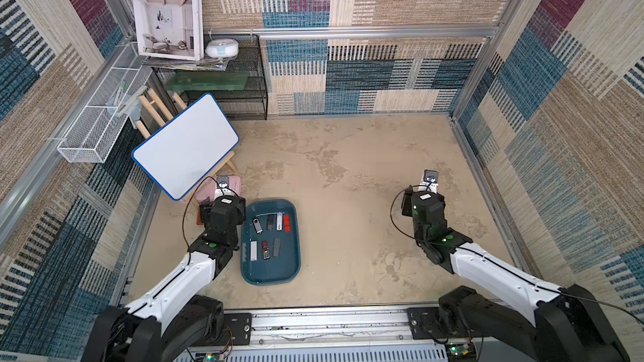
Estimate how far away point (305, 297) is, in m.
0.807
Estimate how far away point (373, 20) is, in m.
0.958
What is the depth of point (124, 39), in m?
0.920
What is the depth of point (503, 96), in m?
0.979
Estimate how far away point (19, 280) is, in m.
0.580
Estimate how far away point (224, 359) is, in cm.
71.1
